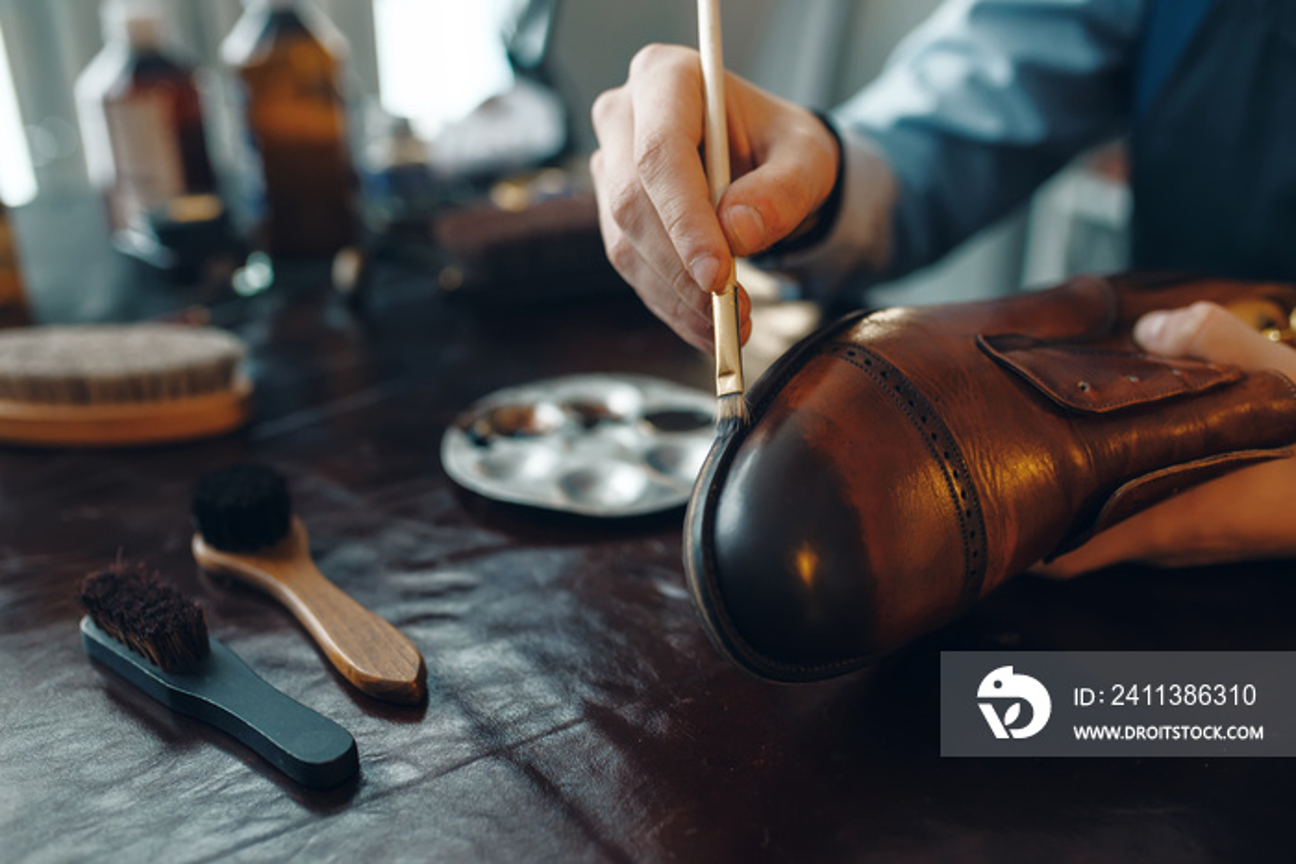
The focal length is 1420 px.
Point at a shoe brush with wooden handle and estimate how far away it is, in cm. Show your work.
Position in the image: (295, 580)
Edge pixels: (202, 478), (419, 702)
Size in pixels = √((419 - 202)² + (702 - 478)²) = 312 px
True size ≈ 15.3 cm
Distance = focal length × true size / size in pixels = 1420 × 15.3 / 312 = 69.6 cm
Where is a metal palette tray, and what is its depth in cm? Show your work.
Position in the image: (584, 444)
Edge pixels: (441, 450), (713, 439)
Size in pixels = √((713 - 441)² + (450 - 439)²) = 272 px
True size ≈ 16.2 cm
Distance = focal length × true size / size in pixels = 1420 × 16.2 / 272 = 84.6 cm
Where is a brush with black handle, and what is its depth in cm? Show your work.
Position in the image: (206, 676)
Edge pixels: (84, 583), (347, 779)
Size in pixels = √((347 - 84)² + (779 - 583)²) = 328 px
True size ≈ 14.0 cm
Distance = focal length × true size / size in pixels = 1420 × 14.0 / 328 = 60.6 cm
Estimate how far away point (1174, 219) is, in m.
1.023
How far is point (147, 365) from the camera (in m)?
0.871
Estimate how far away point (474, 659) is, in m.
0.650
